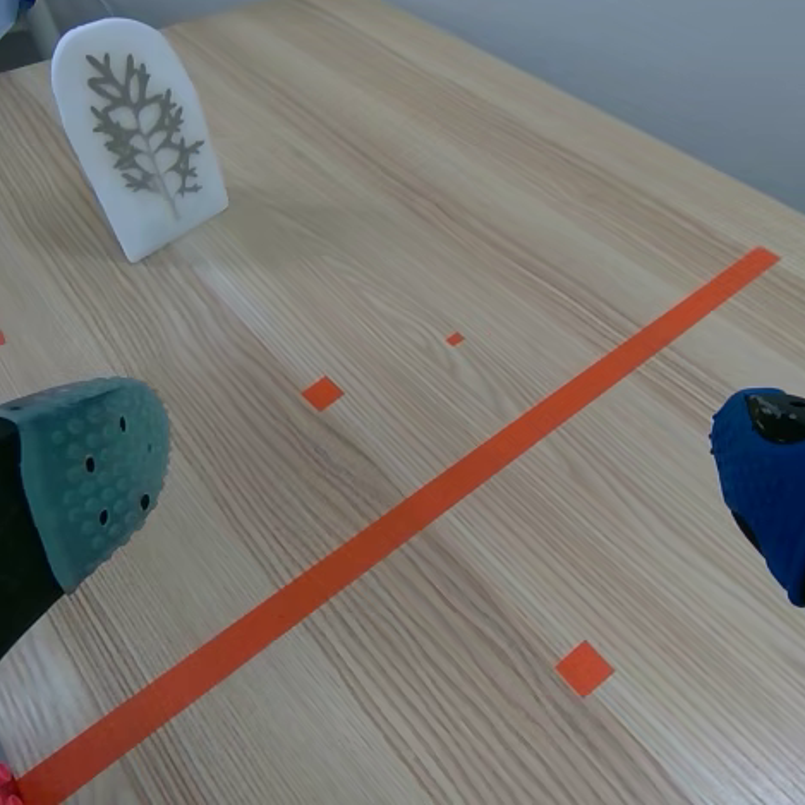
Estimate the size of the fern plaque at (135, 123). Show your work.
Real size: about 14.3 cm
Opposite edges: (90, 23), (185, 232)
Size in the image = sqrt((185 - 90)^2 + (232 - 23)^2) = 230 px
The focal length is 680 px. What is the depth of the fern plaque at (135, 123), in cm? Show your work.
Distance = focal length * real size / size in the image = 680 * 14.3 / 230 = 42.3 cm
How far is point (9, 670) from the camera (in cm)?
29.9
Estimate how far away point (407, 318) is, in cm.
44.7
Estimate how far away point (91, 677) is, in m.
0.297
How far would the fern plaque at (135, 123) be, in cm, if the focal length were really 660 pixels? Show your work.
Distance = focal length * real size / size in the image = 660 * 14.3 / 230 = 41.0 cm
